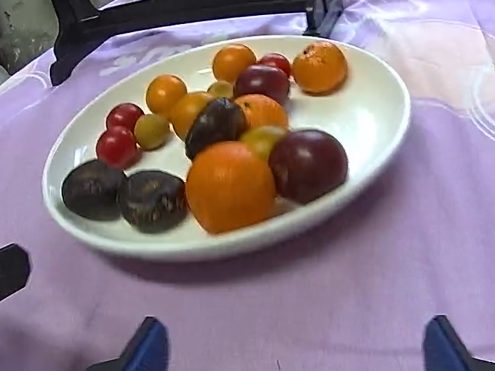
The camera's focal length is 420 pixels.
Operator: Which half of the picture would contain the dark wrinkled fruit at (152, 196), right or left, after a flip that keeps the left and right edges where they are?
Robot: Left
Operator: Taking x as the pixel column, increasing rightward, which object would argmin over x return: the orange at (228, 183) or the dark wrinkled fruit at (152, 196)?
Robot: The dark wrinkled fruit
